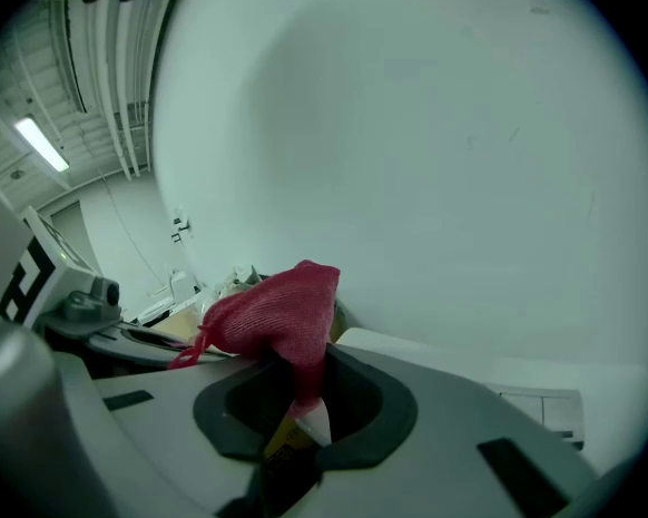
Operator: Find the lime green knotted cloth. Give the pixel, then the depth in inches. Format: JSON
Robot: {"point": null, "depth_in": null}
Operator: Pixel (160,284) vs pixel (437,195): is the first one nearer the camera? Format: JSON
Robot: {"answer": false}
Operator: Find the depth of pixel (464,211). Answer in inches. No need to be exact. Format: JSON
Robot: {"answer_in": 6}
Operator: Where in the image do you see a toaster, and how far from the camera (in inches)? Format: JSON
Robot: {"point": null, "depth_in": null}
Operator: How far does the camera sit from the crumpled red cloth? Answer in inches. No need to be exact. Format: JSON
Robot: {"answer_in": 3}
